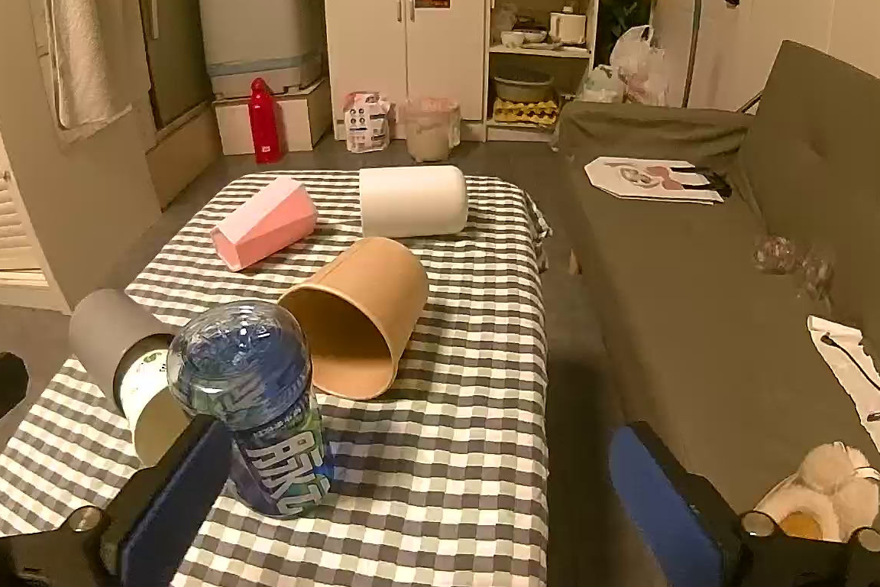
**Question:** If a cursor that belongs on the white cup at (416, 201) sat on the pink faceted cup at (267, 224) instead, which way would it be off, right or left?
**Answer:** left

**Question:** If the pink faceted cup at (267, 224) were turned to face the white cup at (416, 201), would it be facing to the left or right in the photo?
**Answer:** right

